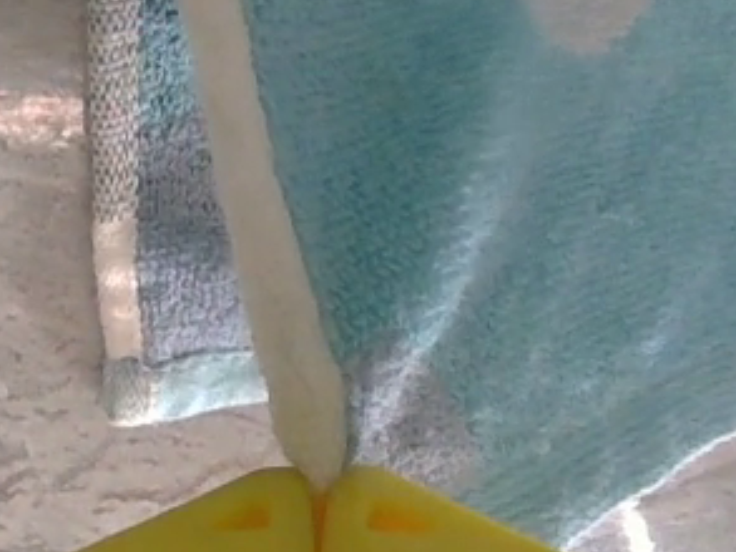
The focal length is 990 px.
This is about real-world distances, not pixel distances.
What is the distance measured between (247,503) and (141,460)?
102 mm

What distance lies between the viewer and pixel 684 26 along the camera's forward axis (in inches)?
5.81

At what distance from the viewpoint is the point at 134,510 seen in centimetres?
18.7

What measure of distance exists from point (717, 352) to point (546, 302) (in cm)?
3.8

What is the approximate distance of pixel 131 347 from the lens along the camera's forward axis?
16.0 cm

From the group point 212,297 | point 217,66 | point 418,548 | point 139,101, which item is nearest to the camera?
point 418,548

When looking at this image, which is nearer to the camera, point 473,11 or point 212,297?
point 473,11

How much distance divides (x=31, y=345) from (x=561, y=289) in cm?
8.4

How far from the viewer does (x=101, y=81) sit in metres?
0.132

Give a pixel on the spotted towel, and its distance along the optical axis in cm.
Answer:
[616,56], 14.4 cm

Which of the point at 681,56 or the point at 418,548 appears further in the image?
the point at 681,56

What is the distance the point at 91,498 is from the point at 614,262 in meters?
0.101

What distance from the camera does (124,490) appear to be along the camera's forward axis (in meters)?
0.183

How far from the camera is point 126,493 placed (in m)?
0.184

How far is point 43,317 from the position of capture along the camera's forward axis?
0.510 feet

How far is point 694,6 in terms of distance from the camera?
0.482ft

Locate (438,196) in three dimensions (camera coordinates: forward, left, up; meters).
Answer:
(0.131, -0.009, 0.011)

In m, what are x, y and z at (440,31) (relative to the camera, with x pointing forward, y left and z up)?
(0.128, -0.010, 0.032)
